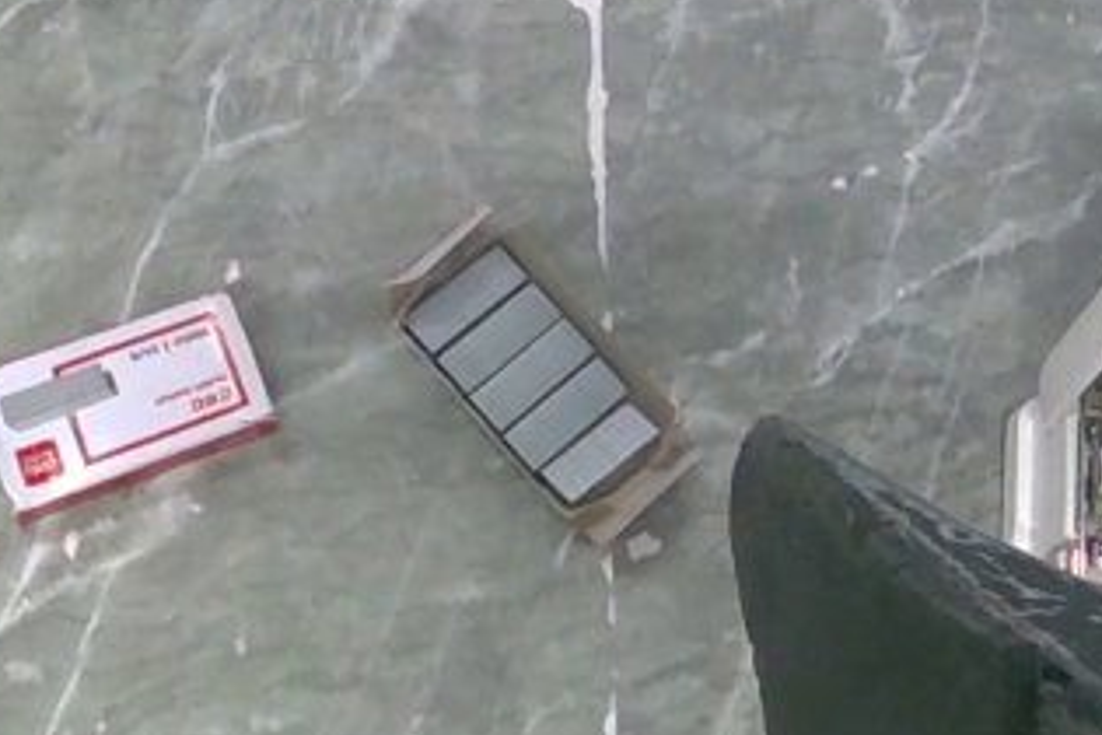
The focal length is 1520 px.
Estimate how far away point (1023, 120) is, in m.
0.443
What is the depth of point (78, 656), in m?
0.368
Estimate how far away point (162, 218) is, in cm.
41.0
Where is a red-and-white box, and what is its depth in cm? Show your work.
Location: (103, 411)
Edges: (97, 334), (148, 475)
Apparent span = √((148 - 97)² + (475 - 334)²) = 150 px
Real span ≈ 3.8 cm
Depth = focal length · real span / apparent span = 1520 · 3.8 / 150 = 38.5 cm
